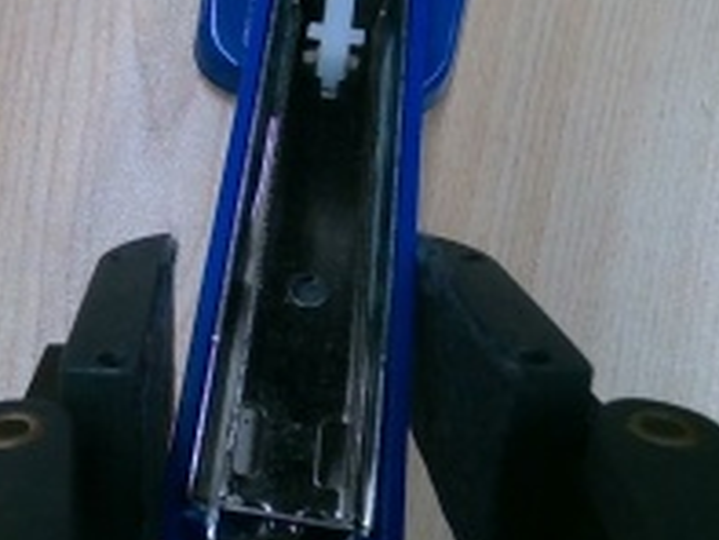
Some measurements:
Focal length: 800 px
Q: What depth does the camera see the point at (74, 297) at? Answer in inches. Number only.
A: 5.7
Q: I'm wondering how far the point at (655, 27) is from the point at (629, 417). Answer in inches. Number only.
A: 4.6
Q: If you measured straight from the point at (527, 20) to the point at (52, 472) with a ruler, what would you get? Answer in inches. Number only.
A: 5.4
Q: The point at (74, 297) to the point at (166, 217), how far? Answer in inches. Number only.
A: 0.9
